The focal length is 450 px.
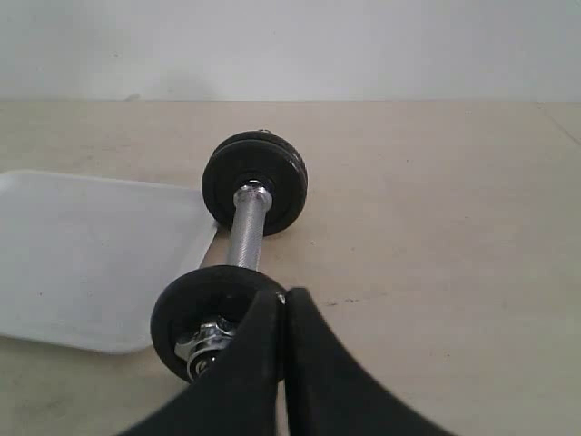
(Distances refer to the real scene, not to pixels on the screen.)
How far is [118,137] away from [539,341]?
0.502 m

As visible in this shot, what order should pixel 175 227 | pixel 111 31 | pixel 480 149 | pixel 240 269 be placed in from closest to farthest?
pixel 240 269 < pixel 175 227 < pixel 480 149 < pixel 111 31

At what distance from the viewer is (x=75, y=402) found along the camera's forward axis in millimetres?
283

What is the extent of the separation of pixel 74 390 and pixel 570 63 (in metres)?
0.697

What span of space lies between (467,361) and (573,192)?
269mm

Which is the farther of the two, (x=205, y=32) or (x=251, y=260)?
(x=205, y=32)

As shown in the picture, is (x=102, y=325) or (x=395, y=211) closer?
(x=102, y=325)

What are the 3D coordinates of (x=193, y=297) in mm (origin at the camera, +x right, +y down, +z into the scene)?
(-53, 55, 250)

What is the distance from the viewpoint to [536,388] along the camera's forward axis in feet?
0.955

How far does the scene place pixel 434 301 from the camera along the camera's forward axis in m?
0.351

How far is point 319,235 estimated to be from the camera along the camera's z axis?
0.415 m

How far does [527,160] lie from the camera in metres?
0.528

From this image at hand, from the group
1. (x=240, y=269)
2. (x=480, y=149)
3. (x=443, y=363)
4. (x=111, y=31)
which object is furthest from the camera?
(x=111, y=31)

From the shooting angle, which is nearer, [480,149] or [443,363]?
[443,363]

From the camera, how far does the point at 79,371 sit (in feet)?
0.987

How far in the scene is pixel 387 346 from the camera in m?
0.317

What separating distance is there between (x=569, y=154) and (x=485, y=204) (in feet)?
0.552

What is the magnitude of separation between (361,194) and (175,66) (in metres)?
0.343

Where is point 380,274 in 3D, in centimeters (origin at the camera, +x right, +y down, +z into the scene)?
(7.7, 6.4, 37.4)

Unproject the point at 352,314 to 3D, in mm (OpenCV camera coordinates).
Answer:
(48, 88, 340)

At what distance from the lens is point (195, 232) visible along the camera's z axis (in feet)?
1.367

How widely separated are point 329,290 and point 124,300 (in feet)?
0.526

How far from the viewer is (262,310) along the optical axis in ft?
0.327
